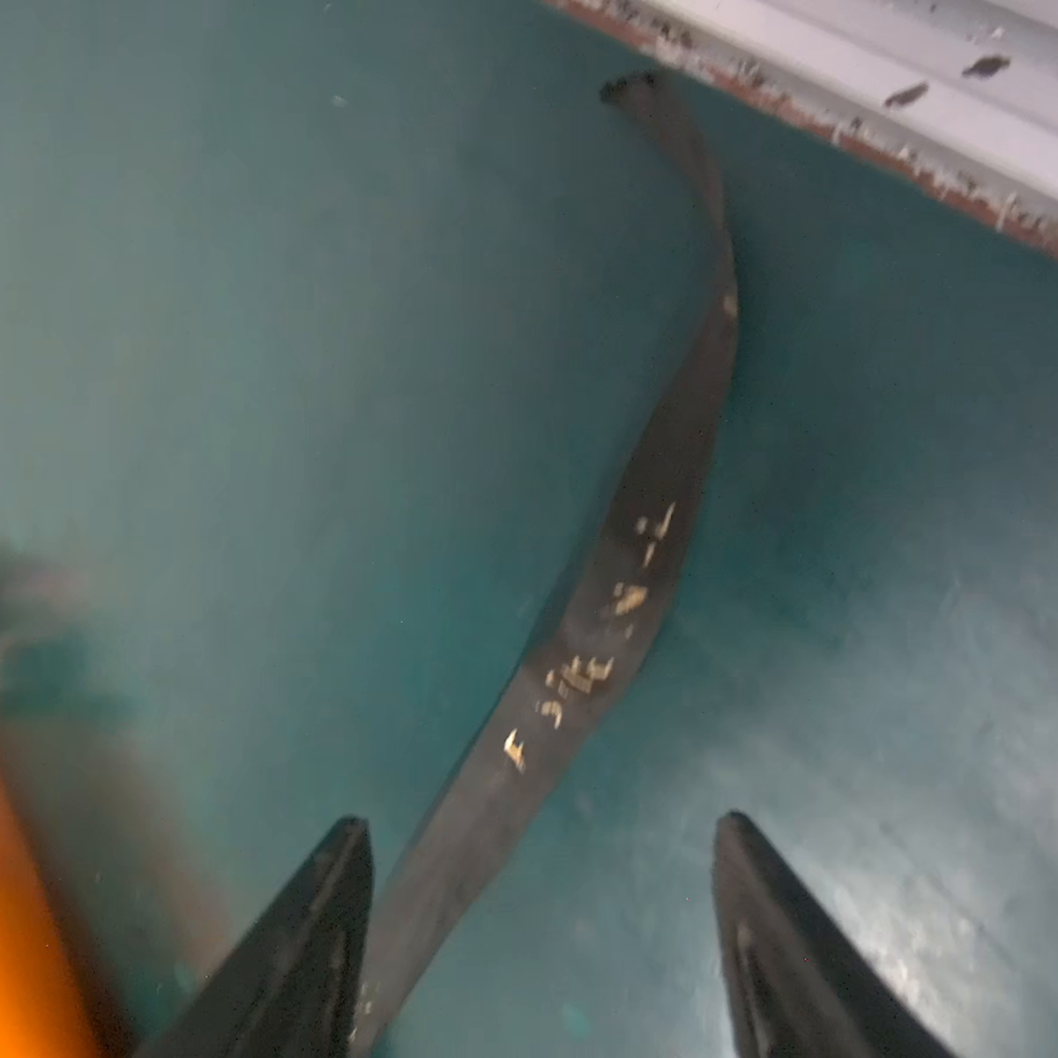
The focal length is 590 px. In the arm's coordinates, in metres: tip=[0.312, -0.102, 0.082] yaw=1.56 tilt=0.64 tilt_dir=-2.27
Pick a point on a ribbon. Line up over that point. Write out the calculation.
Ribbon: at (619, 596)
Spot straight below the gripper: (652, 702)
Gap right in the image ≈ -0.009 m
Gap up in the image ≈ 0.026 m
Image right, in the arm's axes = (cos(yaw), sin(yaw)) = (cos(1.56), sin(1.56)) = (0.011, 1.000)
Image up, in the arm's axes = (-sin(yaw), cos(yaw)) = (-1.000, 0.011)
Move = gap right × image right + gap up × image up = -0.009 × (0.011, 1.000) + 0.026 × (-1.000, 0.011) = (-0.026, -0.009) m
Target = tip + move = (0.312, -0.102) + (-0.026, -0.009) = (0.286, -0.111) m
Length of the move = √((-0.026)² + (-0.009)²) = 0.028 m
Lined up already (within 0.02 m)? 0.028 ≥ 0.02, so no
